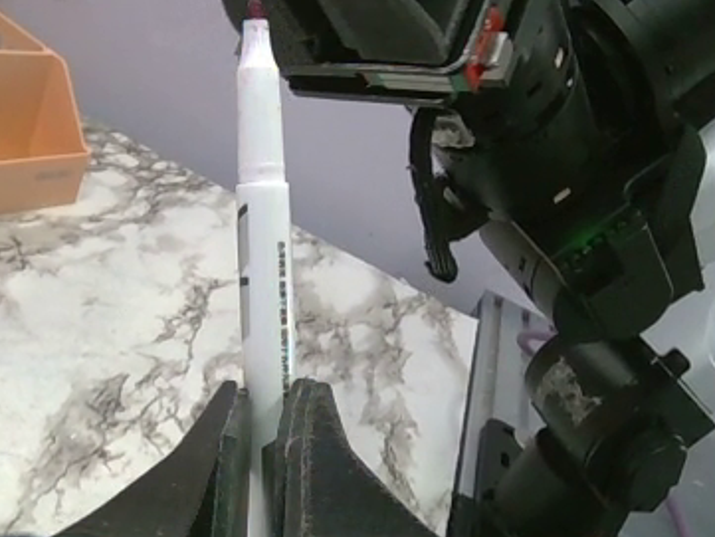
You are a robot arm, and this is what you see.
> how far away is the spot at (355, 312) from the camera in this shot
About 62.1 centimetres from the camera.
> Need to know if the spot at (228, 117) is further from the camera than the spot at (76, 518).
yes
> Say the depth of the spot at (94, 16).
Somewhere near 70.8 centimetres.
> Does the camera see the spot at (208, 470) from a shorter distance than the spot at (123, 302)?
yes
